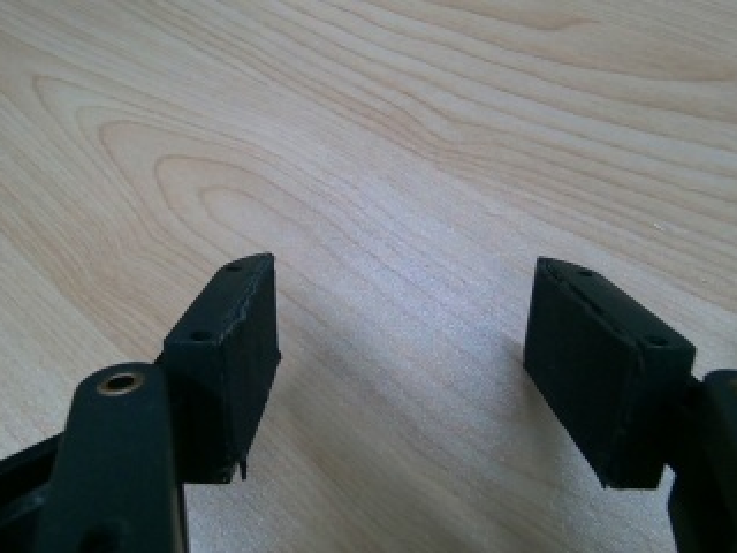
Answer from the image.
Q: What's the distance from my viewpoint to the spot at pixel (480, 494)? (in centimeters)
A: about 9.8 centimeters
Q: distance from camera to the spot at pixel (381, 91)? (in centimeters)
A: about 15.9 centimeters
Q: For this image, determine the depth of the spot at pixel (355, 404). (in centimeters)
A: about 10.9 centimeters
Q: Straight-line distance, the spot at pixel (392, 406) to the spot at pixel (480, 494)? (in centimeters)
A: about 2.4 centimeters
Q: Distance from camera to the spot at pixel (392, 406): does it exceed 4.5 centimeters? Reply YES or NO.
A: YES
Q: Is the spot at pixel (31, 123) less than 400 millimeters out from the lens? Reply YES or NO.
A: YES
